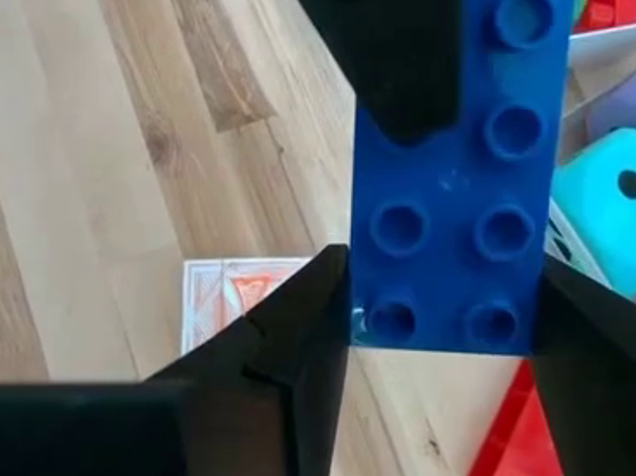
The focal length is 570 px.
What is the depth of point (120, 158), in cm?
35.0
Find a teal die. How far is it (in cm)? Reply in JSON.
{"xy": [628, 195], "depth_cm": 31.7}
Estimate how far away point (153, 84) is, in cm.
36.6
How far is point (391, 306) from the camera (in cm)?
9.4
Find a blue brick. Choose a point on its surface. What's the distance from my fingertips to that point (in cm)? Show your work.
Where the fingertips would meet: at (437, 270), depth: about 10.9 cm
Blue brick: at (449, 195), depth: about 8.9 cm
Ahead = object depth - fingertip depth = 8.9 - 10.9 = -2.0 cm
Right of the fingertips: about 0.0 cm
Down from the fingertips: about -1.5 cm
Distance = sqrt(ahead^2 + right^2 + down^2) = sqrt((-2.0)^2 + 0.0^2 + (-1.5)^2) = 2.5 cm
